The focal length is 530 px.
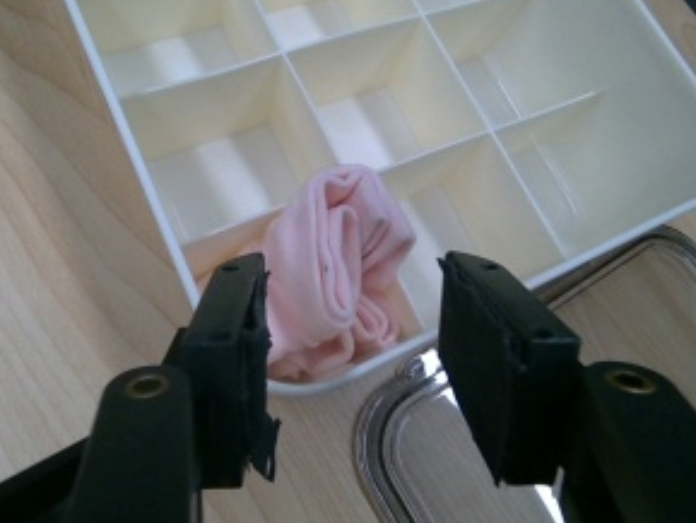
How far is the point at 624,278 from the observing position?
0.261m

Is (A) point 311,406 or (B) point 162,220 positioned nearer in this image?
(B) point 162,220

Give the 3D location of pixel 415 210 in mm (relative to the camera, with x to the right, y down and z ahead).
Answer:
(30, -23, 243)

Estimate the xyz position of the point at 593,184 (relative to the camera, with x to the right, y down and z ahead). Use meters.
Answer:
(0.114, -0.036, 0.253)

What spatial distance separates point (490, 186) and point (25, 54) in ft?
0.693

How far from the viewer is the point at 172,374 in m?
0.068

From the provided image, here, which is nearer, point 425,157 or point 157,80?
point 425,157

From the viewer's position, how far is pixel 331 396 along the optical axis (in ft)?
0.694

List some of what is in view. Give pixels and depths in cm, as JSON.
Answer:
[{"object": "white plastic divided tray", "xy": [629, 102], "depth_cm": 22.4}]

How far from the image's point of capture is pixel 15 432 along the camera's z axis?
0.180 metres

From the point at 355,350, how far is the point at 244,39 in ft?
0.475

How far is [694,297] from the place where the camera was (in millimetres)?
268

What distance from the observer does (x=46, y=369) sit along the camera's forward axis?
18.8 centimetres

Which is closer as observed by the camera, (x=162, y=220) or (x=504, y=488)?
(x=162, y=220)

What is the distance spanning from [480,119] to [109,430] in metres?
0.188

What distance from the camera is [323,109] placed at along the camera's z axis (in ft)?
0.815

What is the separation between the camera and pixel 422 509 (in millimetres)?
207

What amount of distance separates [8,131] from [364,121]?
158 millimetres
